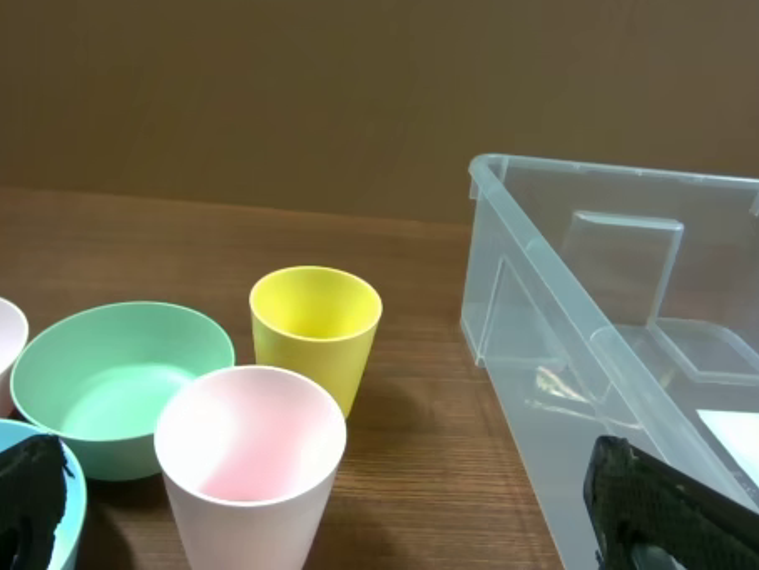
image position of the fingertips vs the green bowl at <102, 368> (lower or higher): lower
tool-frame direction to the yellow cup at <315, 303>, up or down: down
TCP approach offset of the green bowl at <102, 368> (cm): 21.5
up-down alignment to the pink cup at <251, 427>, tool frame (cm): 11.2 down
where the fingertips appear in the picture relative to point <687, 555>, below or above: above
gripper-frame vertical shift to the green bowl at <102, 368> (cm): 13.9 down
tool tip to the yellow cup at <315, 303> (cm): 25.6
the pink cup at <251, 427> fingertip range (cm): 17.8
